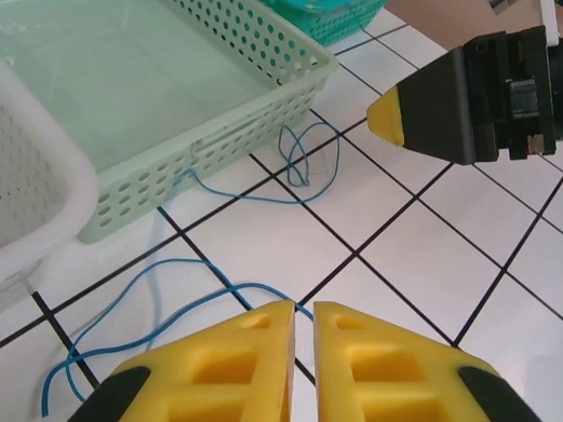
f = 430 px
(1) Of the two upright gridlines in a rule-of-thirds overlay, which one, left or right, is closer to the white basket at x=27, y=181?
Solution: left
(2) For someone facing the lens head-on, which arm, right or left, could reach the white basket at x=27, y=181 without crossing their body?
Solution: right
